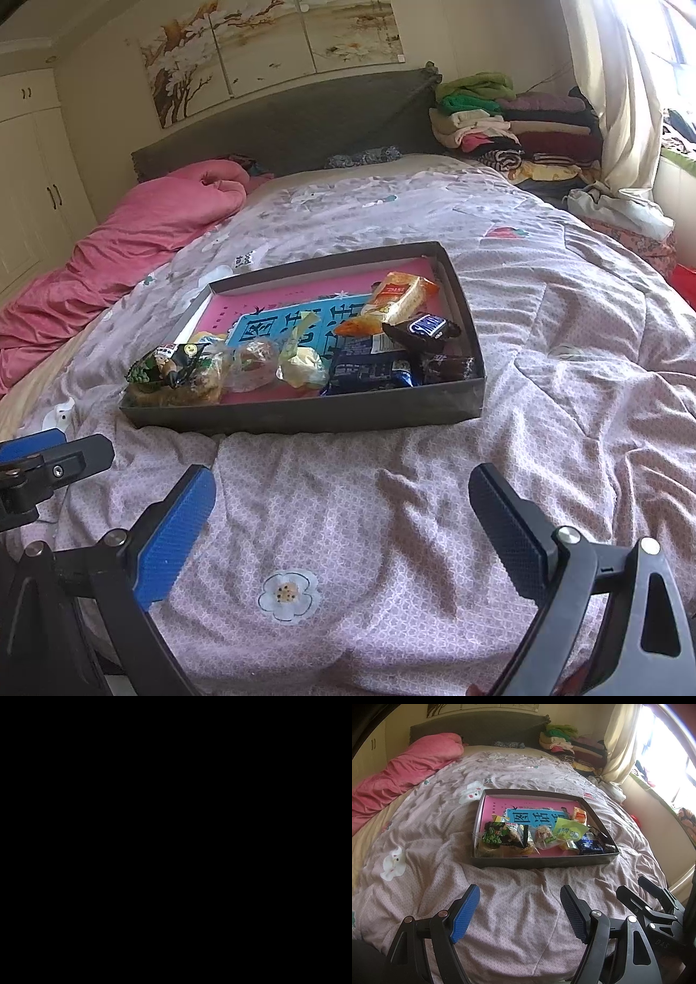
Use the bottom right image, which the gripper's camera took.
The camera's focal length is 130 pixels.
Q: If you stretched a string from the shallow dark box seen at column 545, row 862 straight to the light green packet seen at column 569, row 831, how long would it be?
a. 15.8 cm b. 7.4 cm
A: b.
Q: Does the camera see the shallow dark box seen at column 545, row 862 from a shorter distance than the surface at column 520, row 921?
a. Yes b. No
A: b.
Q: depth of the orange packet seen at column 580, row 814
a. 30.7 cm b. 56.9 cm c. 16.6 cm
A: a.
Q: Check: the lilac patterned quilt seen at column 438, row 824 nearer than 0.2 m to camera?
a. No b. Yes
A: a.
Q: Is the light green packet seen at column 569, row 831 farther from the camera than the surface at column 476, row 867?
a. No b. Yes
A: b.
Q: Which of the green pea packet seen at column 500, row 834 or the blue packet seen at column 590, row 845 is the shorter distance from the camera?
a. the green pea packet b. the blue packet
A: a.
